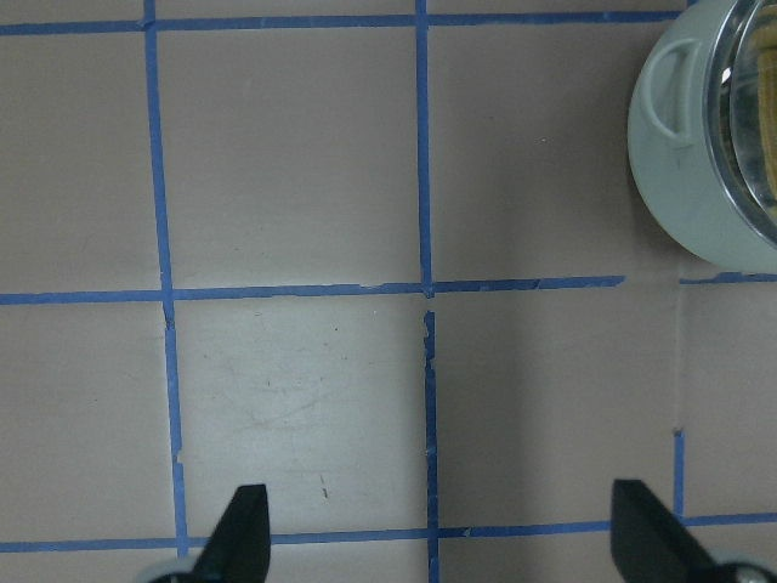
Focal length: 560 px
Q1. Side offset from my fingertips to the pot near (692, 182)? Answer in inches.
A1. Probably 8.3 inches to the right.

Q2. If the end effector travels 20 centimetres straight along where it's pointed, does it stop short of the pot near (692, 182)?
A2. Yep

